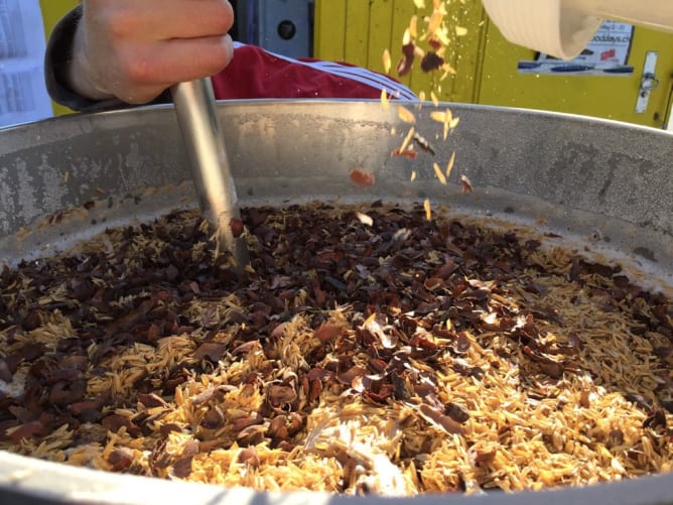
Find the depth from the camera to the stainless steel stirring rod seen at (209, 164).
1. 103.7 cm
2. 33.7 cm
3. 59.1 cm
1
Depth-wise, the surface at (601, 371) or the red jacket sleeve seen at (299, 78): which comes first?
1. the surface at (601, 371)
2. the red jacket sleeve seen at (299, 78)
1
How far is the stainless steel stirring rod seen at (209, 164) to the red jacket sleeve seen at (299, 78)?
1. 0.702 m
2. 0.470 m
2
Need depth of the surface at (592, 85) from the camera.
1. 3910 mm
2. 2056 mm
2
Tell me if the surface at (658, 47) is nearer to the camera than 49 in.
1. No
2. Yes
1
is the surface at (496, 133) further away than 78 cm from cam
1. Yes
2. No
1
